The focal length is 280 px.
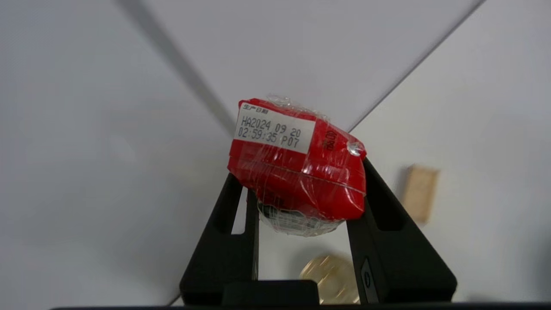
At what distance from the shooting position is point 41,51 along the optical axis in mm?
481

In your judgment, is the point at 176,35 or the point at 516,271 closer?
the point at 516,271

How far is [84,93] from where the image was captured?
459 mm

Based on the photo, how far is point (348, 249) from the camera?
1.029 ft

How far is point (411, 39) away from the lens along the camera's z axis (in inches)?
16.59

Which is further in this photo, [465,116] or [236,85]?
[236,85]

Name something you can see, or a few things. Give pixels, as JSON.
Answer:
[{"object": "milk", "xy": [297, 165]}]

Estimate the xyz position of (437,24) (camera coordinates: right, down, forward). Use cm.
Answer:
(23.9, -20.5, 41.8)

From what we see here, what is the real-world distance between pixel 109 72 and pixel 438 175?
20.63 inches

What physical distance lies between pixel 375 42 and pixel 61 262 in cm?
55.1

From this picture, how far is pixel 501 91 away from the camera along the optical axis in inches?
13.57

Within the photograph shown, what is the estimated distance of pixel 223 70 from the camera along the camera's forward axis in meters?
0.456

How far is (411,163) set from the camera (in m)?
0.339

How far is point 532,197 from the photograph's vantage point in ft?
0.920

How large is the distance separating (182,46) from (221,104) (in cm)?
14.0

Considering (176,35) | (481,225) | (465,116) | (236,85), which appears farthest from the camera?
(176,35)

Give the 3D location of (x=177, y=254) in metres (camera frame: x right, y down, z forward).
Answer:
(-0.133, 0.124, 0.358)

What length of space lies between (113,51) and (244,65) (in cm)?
23.6
